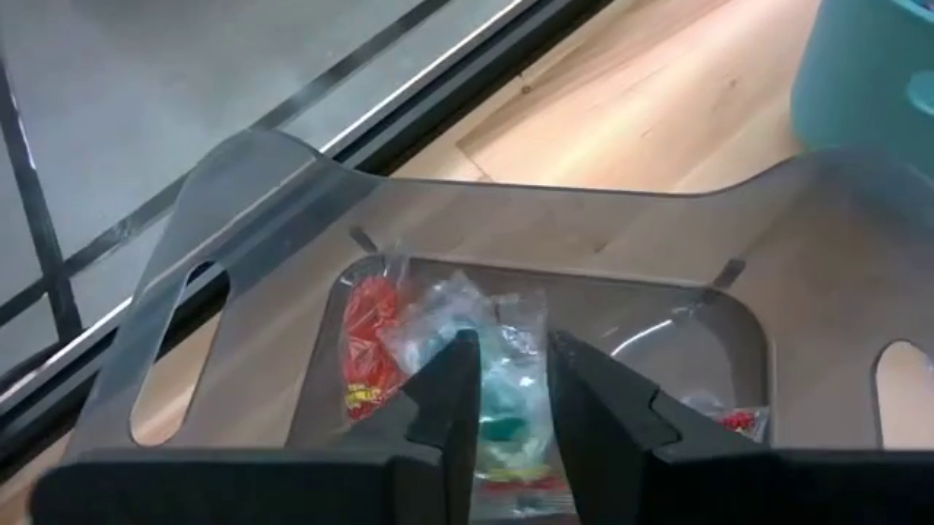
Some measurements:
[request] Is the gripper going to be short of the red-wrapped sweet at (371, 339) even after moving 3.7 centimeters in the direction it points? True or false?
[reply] True
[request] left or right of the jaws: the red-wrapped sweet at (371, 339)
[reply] left
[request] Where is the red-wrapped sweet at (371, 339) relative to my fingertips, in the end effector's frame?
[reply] Left 4.9 centimeters, then down 3.4 centimeters, then forward 6.7 centimeters
